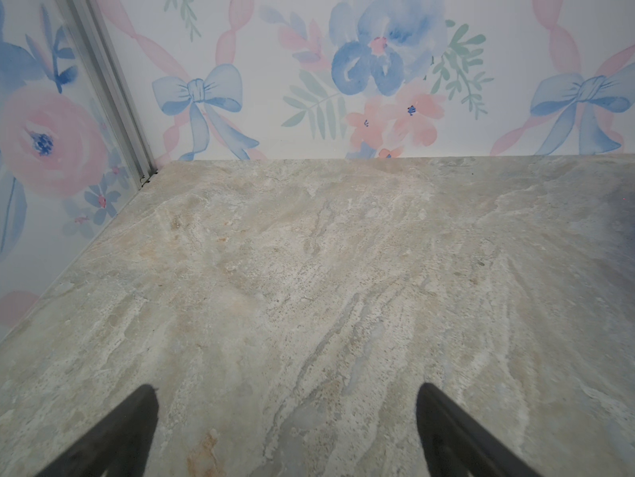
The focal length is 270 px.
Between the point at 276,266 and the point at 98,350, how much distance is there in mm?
160

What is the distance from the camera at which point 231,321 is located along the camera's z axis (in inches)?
8.44

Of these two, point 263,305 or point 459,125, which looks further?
point 459,125

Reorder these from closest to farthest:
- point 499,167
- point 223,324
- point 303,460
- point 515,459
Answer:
point 515,459 < point 303,460 < point 223,324 < point 499,167

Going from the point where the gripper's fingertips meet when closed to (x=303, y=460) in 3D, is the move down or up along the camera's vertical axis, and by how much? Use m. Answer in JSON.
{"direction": "down", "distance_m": 0.066}

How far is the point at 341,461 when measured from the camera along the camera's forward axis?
0.497ft

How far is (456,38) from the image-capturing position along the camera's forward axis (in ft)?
1.265

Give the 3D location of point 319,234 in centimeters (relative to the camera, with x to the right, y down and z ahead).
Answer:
(0.0, -0.3, 30.2)

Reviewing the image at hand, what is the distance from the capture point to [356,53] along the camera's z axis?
0.385 metres

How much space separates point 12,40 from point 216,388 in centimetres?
39.7

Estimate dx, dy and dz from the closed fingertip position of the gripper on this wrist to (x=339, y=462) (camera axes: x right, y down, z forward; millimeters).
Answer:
(23, 66, 59)

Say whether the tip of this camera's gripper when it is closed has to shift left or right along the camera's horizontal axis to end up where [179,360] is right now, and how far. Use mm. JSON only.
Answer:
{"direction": "left", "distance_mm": 92}

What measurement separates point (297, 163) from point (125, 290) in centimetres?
29.6

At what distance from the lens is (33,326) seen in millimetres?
201

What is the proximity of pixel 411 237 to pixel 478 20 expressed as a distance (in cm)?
29.4

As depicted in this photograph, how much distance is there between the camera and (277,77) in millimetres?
394

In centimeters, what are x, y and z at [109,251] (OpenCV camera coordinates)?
(-23.0, 1.4, 27.1)

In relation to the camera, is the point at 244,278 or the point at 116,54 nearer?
the point at 244,278

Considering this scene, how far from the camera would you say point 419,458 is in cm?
15.6

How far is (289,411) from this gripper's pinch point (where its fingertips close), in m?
0.092

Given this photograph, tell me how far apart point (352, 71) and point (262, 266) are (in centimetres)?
30.3

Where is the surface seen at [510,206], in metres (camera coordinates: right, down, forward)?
(0.224, -0.034, 0.343)

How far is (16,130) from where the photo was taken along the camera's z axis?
25.3cm

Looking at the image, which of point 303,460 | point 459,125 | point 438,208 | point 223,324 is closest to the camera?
point 303,460

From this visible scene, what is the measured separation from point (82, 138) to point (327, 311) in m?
0.395

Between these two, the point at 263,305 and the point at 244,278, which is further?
the point at 244,278

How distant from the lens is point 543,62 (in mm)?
408
